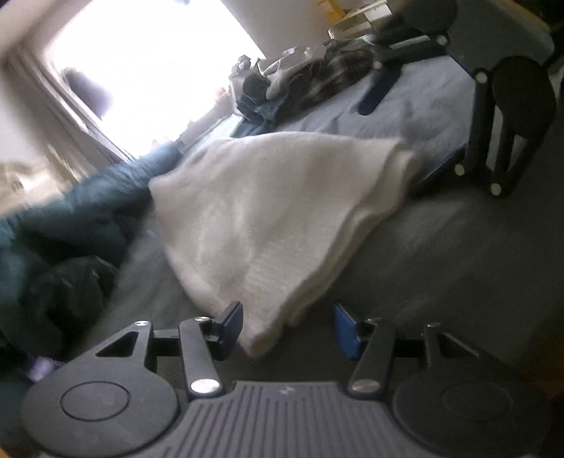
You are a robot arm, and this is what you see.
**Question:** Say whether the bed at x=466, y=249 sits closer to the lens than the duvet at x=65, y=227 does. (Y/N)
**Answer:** Y

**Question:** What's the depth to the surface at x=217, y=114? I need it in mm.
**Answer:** I'd say 2160 mm.

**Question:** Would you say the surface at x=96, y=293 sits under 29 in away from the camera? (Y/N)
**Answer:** Y

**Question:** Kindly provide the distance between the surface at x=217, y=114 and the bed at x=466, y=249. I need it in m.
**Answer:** Looks like 2.360 m.

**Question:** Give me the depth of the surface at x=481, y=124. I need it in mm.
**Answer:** Depth: 115 mm.

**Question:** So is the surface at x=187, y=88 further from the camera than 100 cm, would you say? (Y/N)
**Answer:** Y

